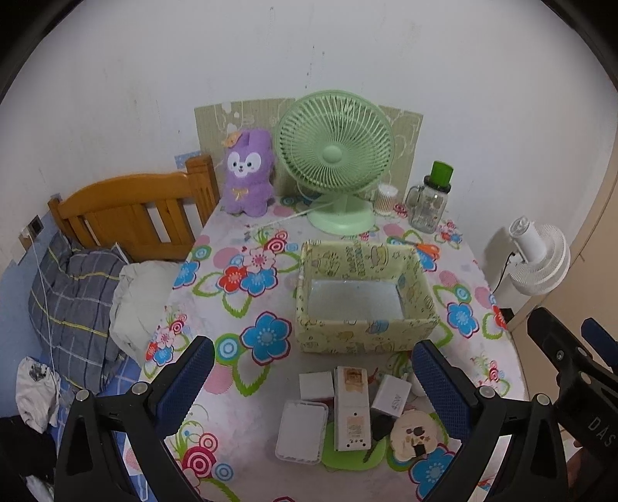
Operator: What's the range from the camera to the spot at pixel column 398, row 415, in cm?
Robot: 26.5 cm
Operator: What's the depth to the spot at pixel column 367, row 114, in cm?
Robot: 31.7 cm
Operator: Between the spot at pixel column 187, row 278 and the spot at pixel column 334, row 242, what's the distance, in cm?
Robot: 31.1 cm
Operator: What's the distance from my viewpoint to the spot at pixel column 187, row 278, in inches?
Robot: 17.7 in
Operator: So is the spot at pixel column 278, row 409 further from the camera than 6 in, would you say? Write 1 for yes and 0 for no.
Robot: 1
